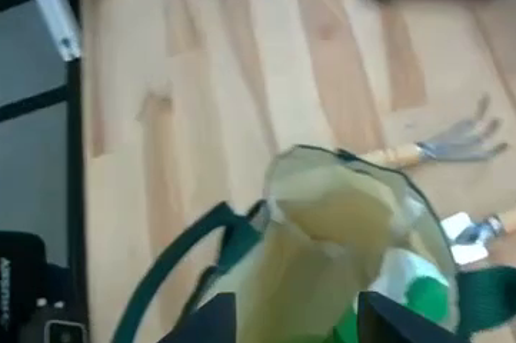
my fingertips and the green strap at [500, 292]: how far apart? 12.1 centimeters away.
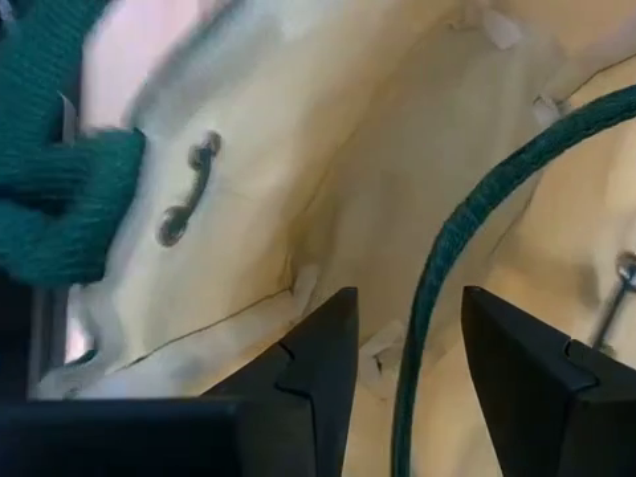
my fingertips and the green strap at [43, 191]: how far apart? 19.1 centimeters away.
